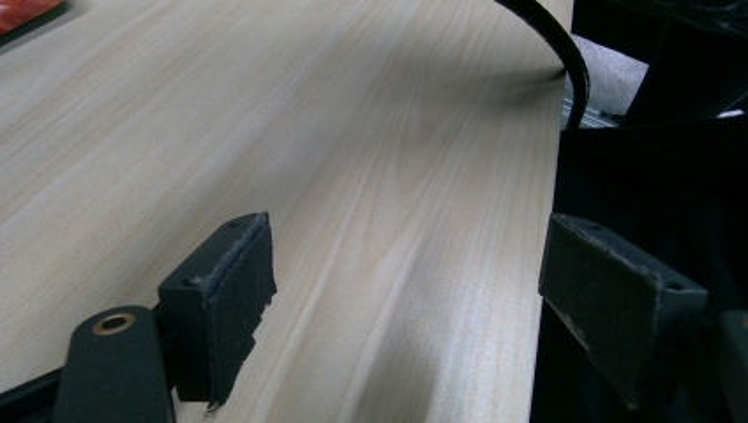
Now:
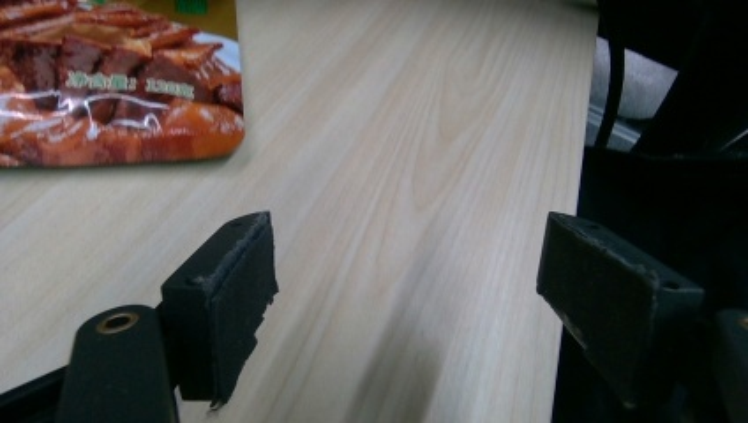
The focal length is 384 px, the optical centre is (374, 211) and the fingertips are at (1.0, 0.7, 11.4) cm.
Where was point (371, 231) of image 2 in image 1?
[359, 214]
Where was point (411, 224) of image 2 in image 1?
[397, 207]
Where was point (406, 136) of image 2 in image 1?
[390, 125]
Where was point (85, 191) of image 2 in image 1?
[85, 182]
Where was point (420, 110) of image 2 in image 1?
[404, 100]
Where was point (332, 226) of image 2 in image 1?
[322, 209]
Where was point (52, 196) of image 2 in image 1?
[55, 187]
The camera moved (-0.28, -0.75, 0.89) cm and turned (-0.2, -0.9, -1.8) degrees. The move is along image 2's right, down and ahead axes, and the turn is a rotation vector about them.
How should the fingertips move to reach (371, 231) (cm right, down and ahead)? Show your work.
Same point in image 1: (359, 214)
Lens distortion: small
With the camera's turn undone = (359, 214) rotated by (0.2, 0.9, 1.8) degrees = (365, 212)
Shift in y = 212 - 231 = -19 px
Pixels from centre = 212 - 211 = 1 px
Depth = (focal length * move down - pixels from centre * move ahead) / shift = (384 * (-0.75) - 1 * 0.89) / (-19) = (-288 - 0.89) / (-19) = -288.89 / (-19) = 15.2 cm
Right of the camera = (x - centre x) * depth / focal length = (371 - 374) * 15.2 / 384 = -0.1 cm
Down from the camera = (y - centre y) * depth / focal length = (231 - 211) * 15.2 / 384 = 0.8 cm
Offset = (right, down, depth) - fingertips = (-0.1, 0.8, 15.2) - (1.0, 0.7, 11.4) = (-1.1, 0.1, 3.8) cm
Would closing now pinch that exact spot? no
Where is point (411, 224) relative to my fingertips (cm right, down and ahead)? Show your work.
Same point in image 1: (397, 207)
Lens distortion: small
With the camera's turn undone = (397, 207) rotated by (0.2, 0.9, 1.8) degrees = (403, 206)
Shift in y = 206 - 224 = -18 px
Pixels from centre = 206 - 211 = -5 px
Depth = (focal length * move down - pixels from centre * move ahead) / shift = (384 * (-0.75) - (-5) * 0.89) / (-18) = (-288 - (-4.45)) / (-18) = -283.55 / (-18) = 15.8 cm
Right of the camera = (x - centre x) * depth / focal length = (411 - 374) * 15.8 / 384 = 1.5 cm
Down from the camera = (y - centre y) * depth / focal length = (224 - 211) * 15.8 / 384 = 0.5 cm
Offset = (right, down, depth) - fingertips = (1.5, 0.5, 15.8) - (1.0, 0.7, 11.4) = (0.5, -0.2, 4.4) cm
Would closing now pinch that exact spot? no
